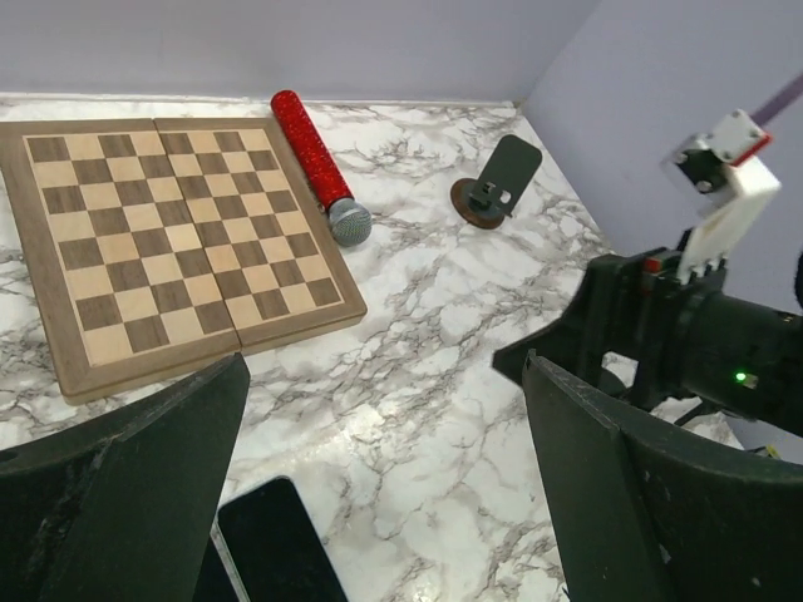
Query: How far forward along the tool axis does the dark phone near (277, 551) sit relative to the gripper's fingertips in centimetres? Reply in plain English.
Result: The dark phone near (277, 551): 2.4 centimetres.
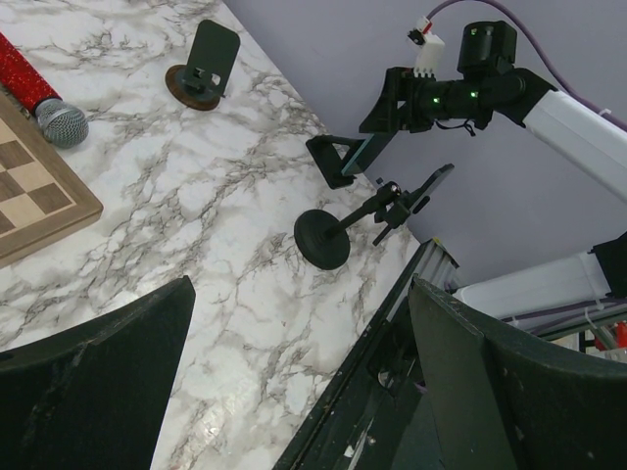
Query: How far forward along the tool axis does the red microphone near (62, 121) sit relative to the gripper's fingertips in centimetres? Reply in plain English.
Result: The red microphone near (62, 121): 30.7 centimetres.
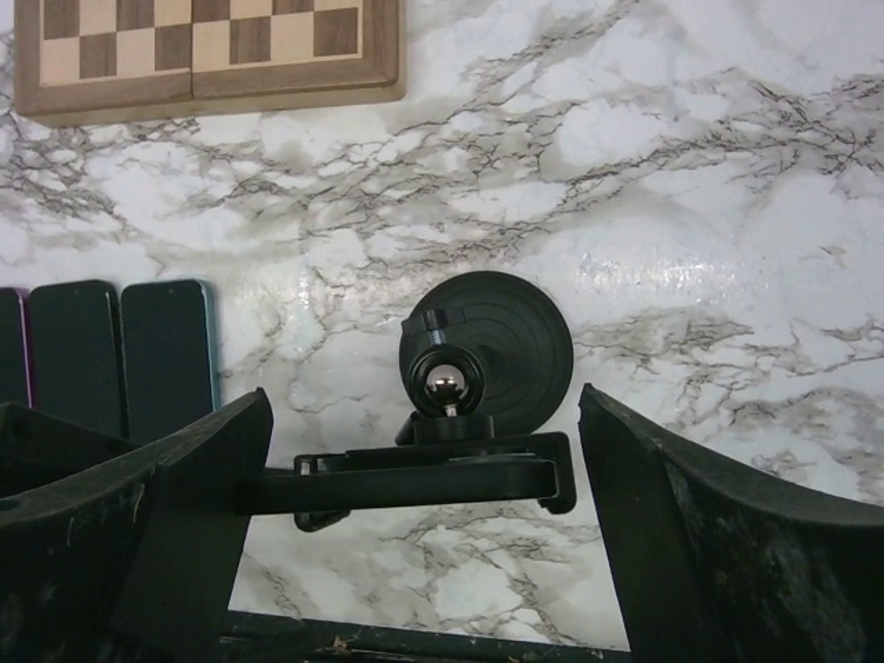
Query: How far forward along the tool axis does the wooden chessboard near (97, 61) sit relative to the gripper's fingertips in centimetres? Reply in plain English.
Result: The wooden chessboard: 31.3 centimetres.
